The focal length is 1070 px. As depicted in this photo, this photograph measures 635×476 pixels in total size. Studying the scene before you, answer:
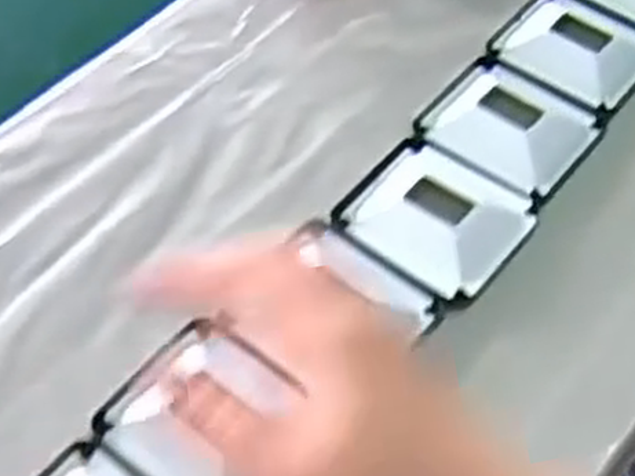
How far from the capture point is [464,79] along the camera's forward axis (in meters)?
0.549

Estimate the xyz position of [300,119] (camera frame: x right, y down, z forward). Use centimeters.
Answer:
(-0.8, -6.1, 55.1)

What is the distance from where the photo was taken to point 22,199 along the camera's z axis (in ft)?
1.751

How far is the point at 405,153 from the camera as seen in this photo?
522 millimetres

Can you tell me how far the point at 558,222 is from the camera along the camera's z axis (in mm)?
495

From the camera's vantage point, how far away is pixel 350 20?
590 millimetres

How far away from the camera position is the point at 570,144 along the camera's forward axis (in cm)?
51.8

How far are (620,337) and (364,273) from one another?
0.116m

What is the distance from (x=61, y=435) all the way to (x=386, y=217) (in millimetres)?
166

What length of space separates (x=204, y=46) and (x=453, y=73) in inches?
5.42

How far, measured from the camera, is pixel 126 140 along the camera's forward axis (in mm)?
552

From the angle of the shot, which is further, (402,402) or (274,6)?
(274,6)

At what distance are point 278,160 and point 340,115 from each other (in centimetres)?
4.3

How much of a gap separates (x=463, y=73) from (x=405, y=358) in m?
0.278

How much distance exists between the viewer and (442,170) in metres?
0.501

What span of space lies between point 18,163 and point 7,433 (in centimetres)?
14.8

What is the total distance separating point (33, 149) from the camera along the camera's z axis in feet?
1.807

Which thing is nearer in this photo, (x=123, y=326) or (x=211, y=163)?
(x=123, y=326)

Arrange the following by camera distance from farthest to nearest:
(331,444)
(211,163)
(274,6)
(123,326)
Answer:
(274,6) → (211,163) → (123,326) → (331,444)

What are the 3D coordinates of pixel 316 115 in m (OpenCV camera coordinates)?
(-0.001, -0.063, 0.552)

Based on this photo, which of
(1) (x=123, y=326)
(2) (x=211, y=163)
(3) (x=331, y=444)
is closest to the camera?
(3) (x=331, y=444)

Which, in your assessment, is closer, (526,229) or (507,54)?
(526,229)

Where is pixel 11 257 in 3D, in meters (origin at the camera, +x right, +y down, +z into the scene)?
(-0.141, 0.008, 0.516)
